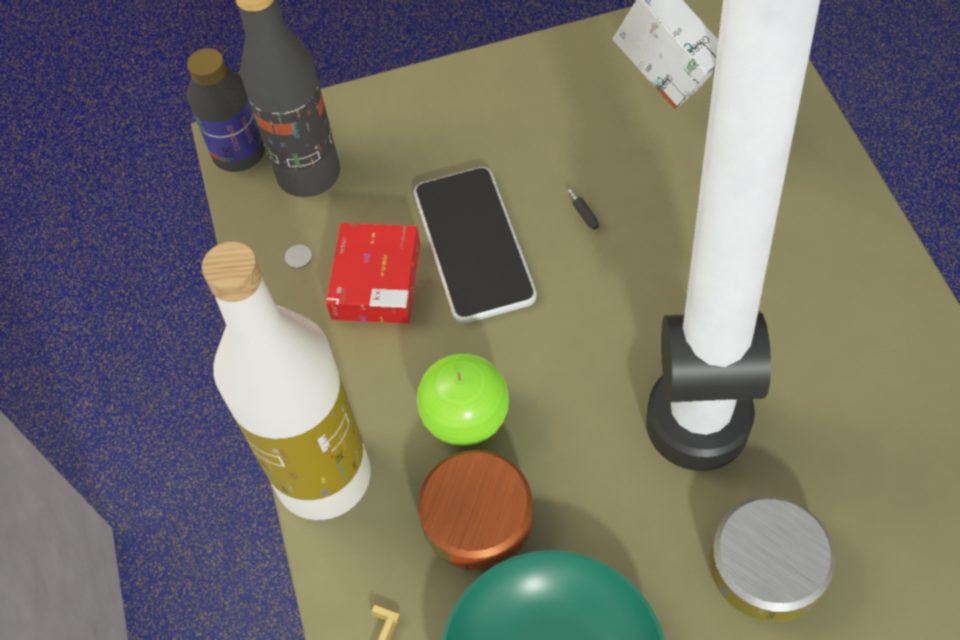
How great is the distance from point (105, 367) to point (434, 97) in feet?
3.480

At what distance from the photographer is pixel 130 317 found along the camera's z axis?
1977 millimetres

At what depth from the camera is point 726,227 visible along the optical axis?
67.8 centimetres

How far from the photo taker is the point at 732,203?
661 mm

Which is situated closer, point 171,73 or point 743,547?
point 743,547

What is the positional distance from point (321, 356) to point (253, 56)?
298mm

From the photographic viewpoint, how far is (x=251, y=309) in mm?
663

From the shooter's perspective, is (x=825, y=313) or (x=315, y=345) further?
(x=825, y=313)

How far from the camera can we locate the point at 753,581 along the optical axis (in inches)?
31.72

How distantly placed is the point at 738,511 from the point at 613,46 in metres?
0.495

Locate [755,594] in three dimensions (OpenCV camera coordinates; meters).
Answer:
(0.192, 0.191, 0.801)

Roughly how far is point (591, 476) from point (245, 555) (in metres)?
0.994

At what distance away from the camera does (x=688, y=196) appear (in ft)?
3.342

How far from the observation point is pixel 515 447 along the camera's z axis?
90.6 cm

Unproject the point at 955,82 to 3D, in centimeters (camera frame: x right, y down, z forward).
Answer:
(88.2, -44.0, 213.5)

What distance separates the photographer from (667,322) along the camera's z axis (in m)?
0.795

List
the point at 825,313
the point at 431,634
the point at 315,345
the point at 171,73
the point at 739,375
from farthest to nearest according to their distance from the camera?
the point at 171,73, the point at 825,313, the point at 431,634, the point at 739,375, the point at 315,345
